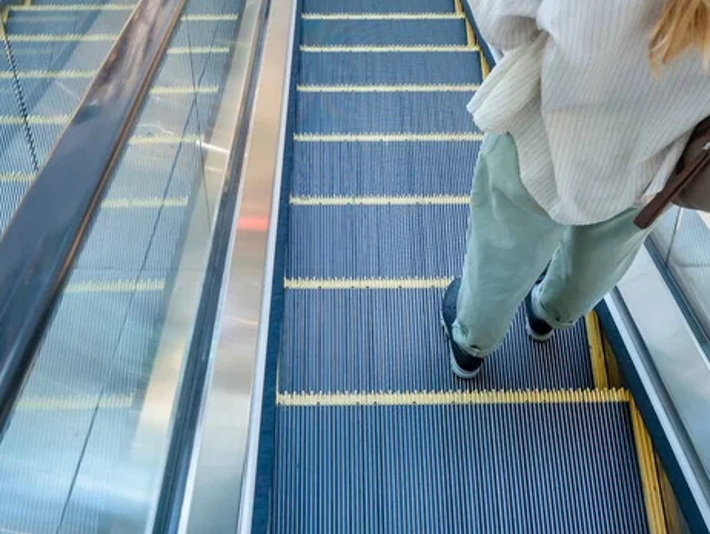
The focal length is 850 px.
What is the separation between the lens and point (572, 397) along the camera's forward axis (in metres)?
2.53

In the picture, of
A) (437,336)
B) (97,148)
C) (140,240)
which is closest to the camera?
(97,148)

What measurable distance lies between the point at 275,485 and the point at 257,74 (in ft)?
8.02

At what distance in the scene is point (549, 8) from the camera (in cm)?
130

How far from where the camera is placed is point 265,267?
9.39 ft

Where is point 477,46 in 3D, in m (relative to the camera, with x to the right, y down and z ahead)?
(0.69, -1.25, 4.74)

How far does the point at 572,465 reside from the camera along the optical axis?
2.37 meters

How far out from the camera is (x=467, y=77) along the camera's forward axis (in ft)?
14.7

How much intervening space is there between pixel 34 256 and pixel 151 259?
0.92 meters

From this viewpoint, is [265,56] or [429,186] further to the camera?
[265,56]

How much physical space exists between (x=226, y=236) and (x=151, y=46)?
3.36 feet

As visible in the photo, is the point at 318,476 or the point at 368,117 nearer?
the point at 318,476

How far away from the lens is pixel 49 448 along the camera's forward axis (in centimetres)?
137

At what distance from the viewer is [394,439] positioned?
244 centimetres

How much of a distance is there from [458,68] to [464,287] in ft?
8.42

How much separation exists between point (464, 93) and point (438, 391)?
2.12 m

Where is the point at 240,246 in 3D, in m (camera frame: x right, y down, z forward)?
(-0.39, -0.07, 2.91)

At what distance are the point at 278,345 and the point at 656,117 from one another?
5.16 feet

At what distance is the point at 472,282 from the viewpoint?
7.09 feet

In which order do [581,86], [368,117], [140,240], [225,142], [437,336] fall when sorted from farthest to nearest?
[368,117], [225,142], [437,336], [140,240], [581,86]

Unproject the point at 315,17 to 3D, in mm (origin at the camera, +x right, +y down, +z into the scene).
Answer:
(-246, -1565, 5286)

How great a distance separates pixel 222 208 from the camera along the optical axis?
3.17m

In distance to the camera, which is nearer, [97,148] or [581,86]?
[581,86]
